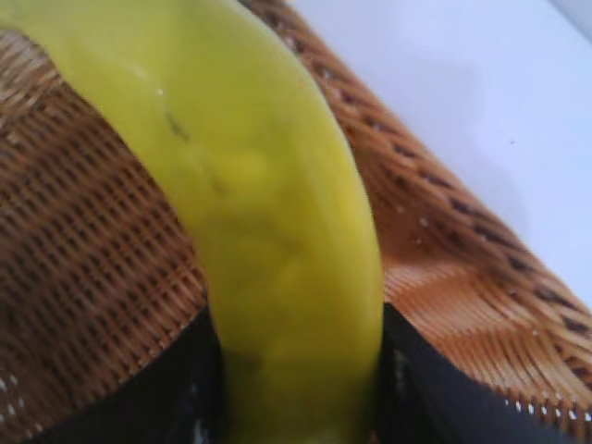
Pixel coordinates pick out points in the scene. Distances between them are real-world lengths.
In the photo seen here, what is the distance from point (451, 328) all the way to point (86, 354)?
0.14m

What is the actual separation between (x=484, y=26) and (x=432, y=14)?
0.086 feet

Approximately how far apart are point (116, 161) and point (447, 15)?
0.17 meters

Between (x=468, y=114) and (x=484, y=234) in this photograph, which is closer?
(x=484, y=234)

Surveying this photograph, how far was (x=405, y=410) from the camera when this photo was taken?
0.286 feet

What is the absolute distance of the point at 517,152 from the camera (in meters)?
0.23

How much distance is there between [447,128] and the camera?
229 millimetres

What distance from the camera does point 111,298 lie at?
0.640 ft

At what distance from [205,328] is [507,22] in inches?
8.56

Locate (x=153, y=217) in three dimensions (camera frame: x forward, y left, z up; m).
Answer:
(0.201, 0.062, -0.003)

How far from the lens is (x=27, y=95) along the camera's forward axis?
0.666 ft

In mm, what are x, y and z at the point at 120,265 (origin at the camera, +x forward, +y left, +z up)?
(197, 74, -22)

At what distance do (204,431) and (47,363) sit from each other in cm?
13.0

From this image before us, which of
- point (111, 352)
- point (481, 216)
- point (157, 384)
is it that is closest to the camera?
point (157, 384)

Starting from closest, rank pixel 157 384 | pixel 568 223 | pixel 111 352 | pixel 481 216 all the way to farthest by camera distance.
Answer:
pixel 157 384 < pixel 481 216 < pixel 111 352 < pixel 568 223

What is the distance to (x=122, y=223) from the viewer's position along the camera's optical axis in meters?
0.20

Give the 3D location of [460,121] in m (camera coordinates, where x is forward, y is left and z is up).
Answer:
(0.230, -0.078, 0.044)

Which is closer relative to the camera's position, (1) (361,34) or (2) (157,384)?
(2) (157,384)

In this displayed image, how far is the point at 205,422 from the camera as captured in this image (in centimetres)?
9.2

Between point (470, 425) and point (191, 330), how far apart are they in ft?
0.18

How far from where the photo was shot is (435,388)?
3.17 inches

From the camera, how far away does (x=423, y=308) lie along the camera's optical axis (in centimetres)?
18.3
